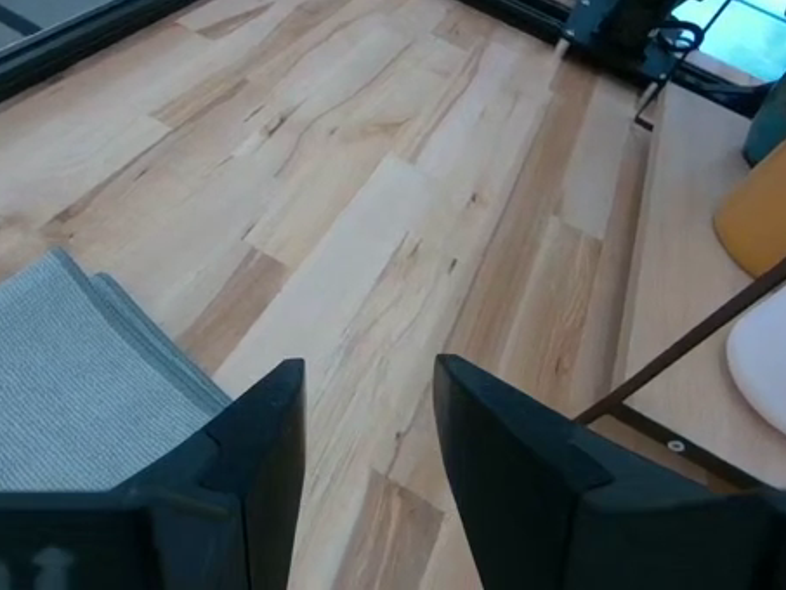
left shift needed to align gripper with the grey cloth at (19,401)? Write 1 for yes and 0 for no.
1
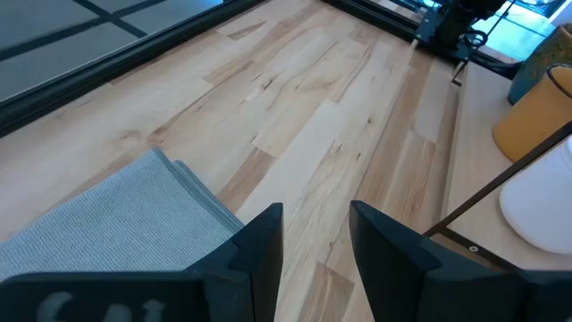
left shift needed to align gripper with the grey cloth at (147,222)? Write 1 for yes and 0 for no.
1
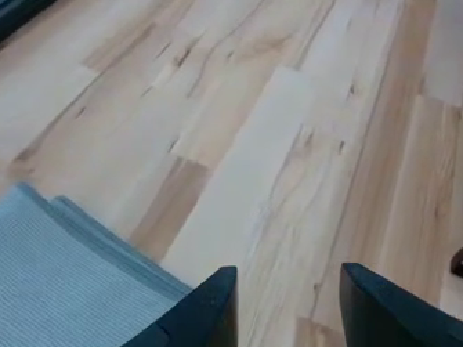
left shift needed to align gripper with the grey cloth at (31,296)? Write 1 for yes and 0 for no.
1
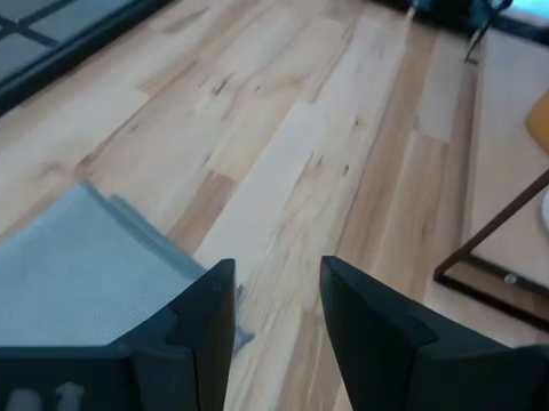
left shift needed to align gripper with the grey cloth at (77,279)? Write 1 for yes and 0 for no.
1
